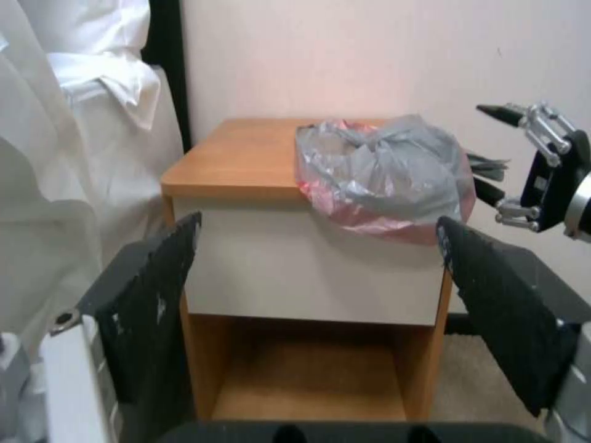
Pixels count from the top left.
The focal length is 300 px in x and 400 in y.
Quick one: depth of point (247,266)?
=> 40.6 centimetres
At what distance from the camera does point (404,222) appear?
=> 30.8 centimetres
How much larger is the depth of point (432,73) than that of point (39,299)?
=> 38.0 centimetres
